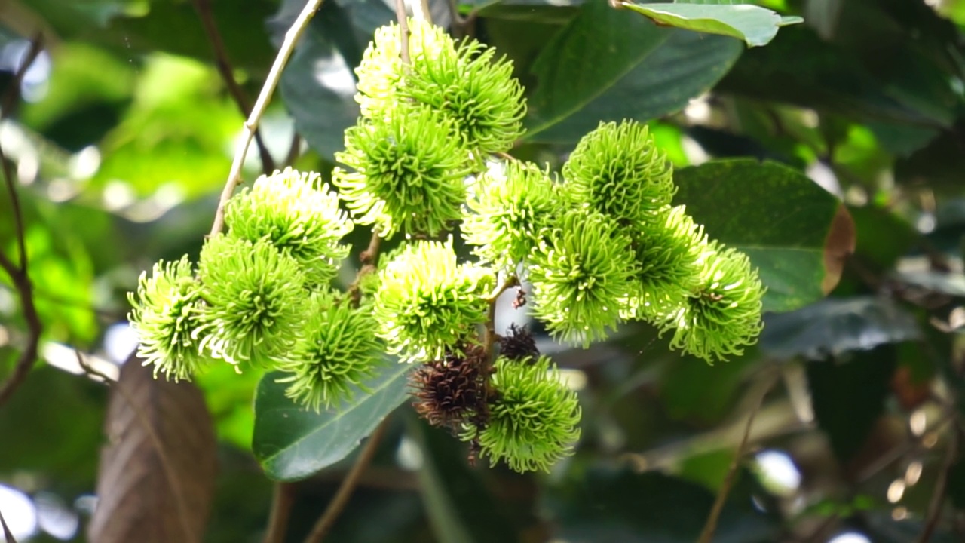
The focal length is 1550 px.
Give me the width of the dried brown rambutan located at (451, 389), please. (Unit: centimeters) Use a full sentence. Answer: The span of the dried brown rambutan located at (451, 389) from edge to edge is 2.3 cm.
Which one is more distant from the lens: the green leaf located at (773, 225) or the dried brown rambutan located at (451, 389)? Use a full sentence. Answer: Comparing the dried brown rambutan located at (451, 389) and the green leaf located at (773, 225), the more distant object is the green leaf.
